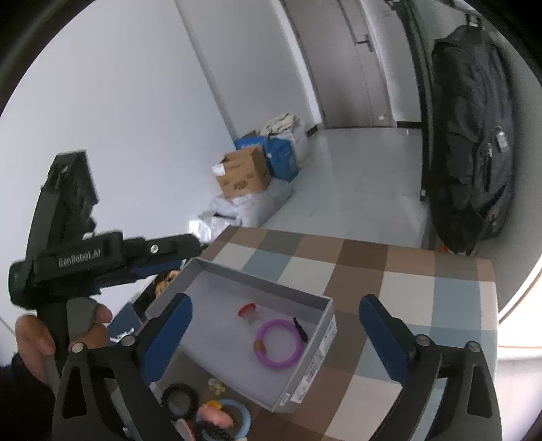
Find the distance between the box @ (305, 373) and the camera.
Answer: 5.2 inches.
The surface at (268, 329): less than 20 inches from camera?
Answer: Yep
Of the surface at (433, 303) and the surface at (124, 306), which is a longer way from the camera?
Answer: The surface at (124, 306) sits farther back.
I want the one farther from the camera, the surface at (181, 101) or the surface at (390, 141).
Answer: The surface at (390, 141) is deeper.
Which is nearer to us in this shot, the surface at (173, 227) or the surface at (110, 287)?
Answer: Should be the surface at (110, 287).
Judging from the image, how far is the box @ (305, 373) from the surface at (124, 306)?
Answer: Around 40.1 inches.
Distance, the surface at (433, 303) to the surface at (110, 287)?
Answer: Close to 44.5 inches.
